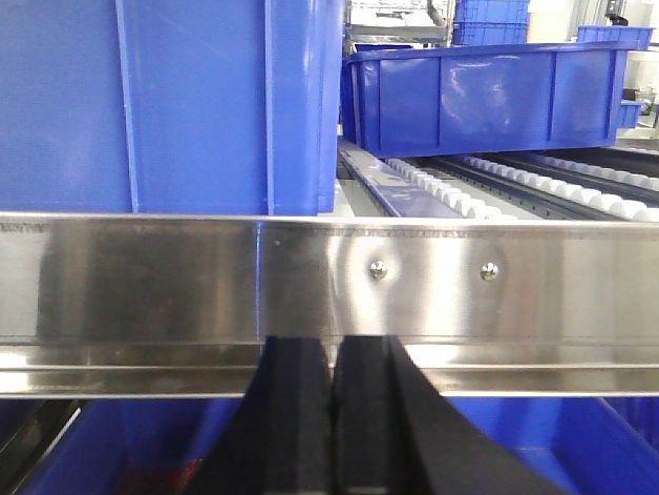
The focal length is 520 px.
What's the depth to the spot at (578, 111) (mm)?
It's about 887 mm away.
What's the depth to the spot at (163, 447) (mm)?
It's about 860 mm away.
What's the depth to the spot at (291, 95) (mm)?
It's about 256 mm away.
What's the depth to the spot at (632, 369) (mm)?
It's about 294 mm away.
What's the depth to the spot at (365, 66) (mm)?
It's about 788 mm away.
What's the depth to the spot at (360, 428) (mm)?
It's about 84 mm away.
